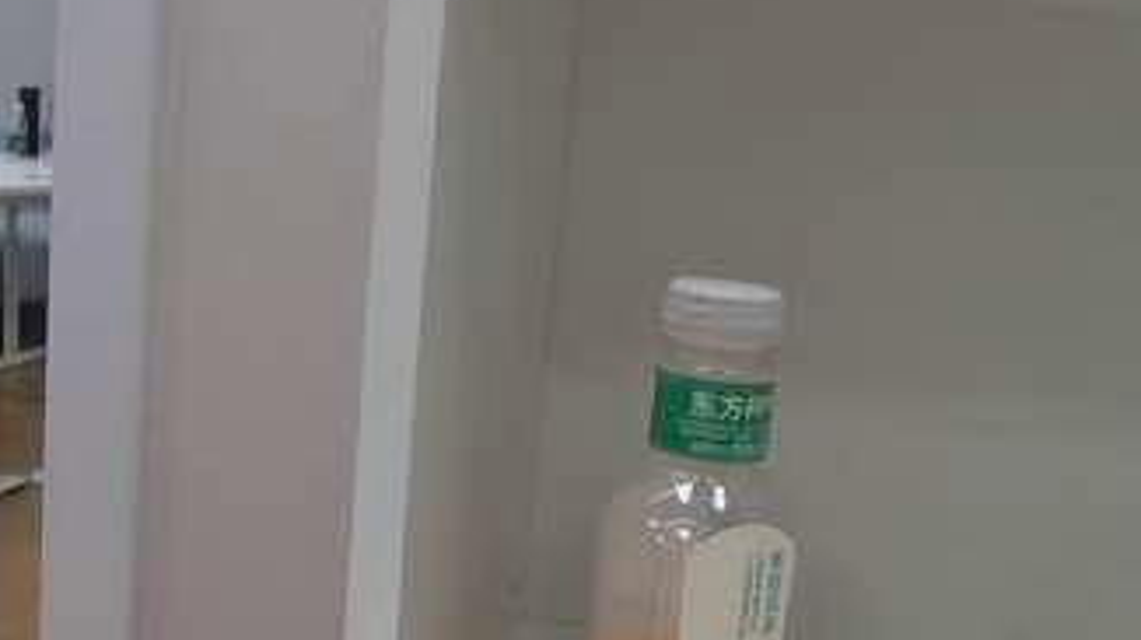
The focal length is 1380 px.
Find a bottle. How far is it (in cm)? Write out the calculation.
Pixel: (694, 550)
Edge pixels: (601, 553), (788, 577)
Apparent size = √((788 − 601)² + (577 − 553)²) = 189 px
Physical size ≈ 6.4 cm
Distance from the camera = focal length × physical size / apparent size = 1380 × 6.4 / 189 = 46.7 cm
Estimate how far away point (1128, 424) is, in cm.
65.9
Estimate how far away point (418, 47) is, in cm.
42.4
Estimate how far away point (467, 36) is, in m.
0.45
